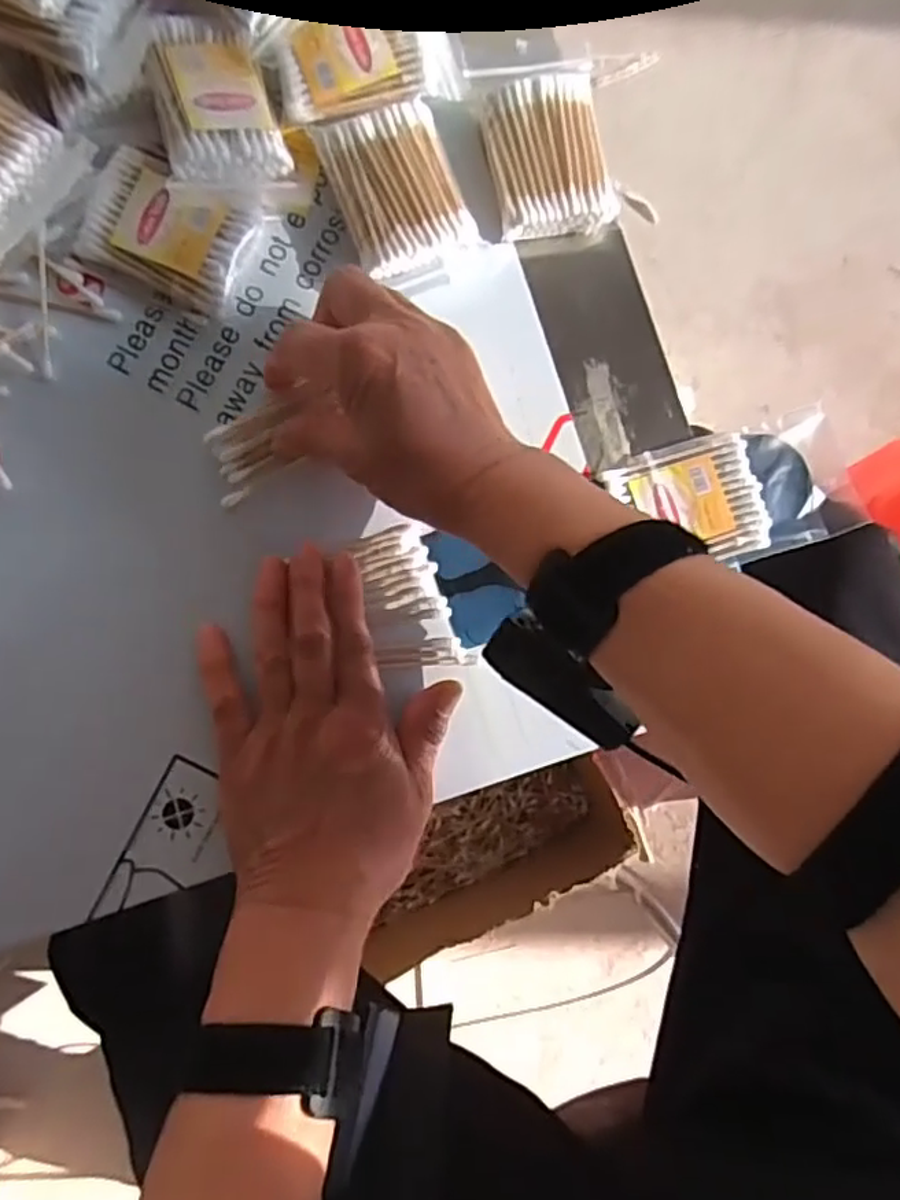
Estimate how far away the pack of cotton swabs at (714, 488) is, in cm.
38.4
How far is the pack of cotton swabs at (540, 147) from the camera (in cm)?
38.2
